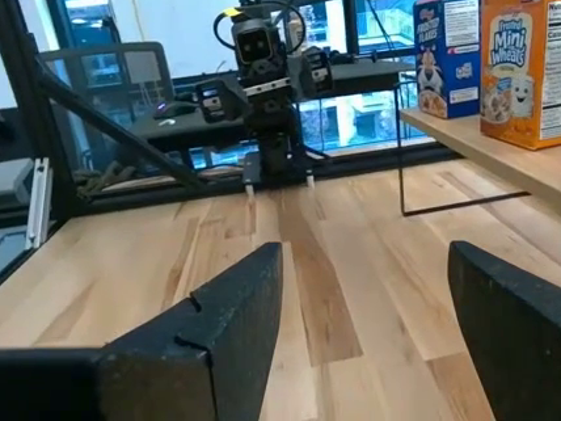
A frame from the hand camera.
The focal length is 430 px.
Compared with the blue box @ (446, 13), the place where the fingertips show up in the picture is lower.
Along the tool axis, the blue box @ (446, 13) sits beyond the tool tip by 35.7 cm.
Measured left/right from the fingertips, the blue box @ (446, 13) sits 10.4 cm right.
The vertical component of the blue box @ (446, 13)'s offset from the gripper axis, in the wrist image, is 6.8 cm up.
